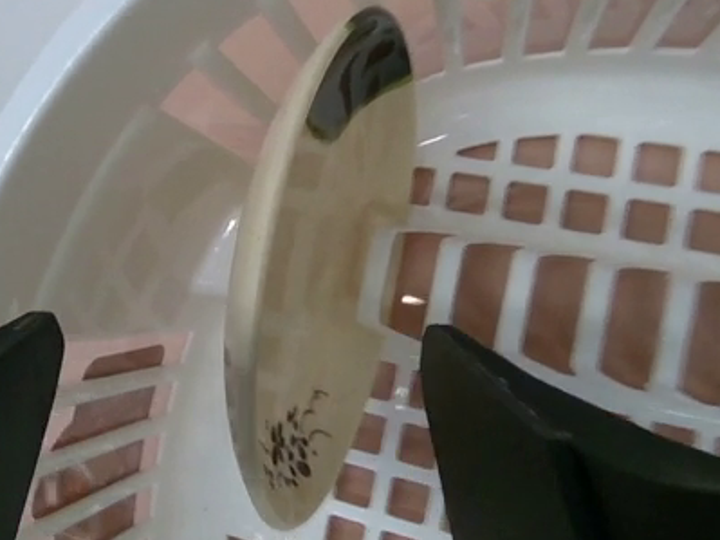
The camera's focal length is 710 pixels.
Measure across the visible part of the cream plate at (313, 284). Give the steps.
Physical size ≈ 13.0 cm
Edges: (264, 518), (364, 10)
Size in pixels = √((364 - 264)² + (518 - 10)²) = 518 px
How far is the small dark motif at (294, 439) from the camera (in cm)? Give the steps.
Physical size ≈ 2.3 cm
Edges: (293, 406), (297, 484)
Size in pixels = √((297 - 293)² + (484 - 406)²) = 78 px
Distance from the camera = focal length · physical size / size in pixels = 710 · 2.3 / 78 = 20.9 cm
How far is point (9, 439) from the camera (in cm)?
12.5
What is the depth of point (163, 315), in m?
0.260
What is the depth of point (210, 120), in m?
0.207
